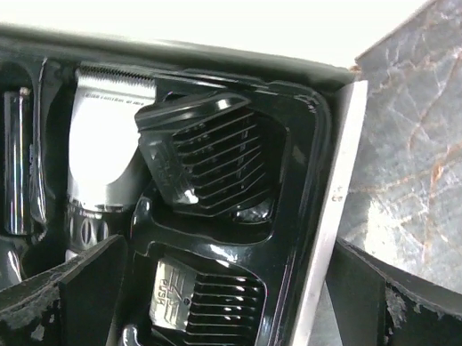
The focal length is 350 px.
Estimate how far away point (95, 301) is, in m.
0.12
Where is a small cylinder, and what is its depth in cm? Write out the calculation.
Pixel: (17, 100)
Edges: (17, 92), (18, 235)
Apparent size = √((18 - 17)² + (235 - 92)²) = 143 px
Real size ≈ 6.2 cm
Distance = focal length × real size / apparent size = 350 × 6.2 / 143 = 15.2 cm
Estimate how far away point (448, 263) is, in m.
0.17
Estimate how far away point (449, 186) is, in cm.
16.3
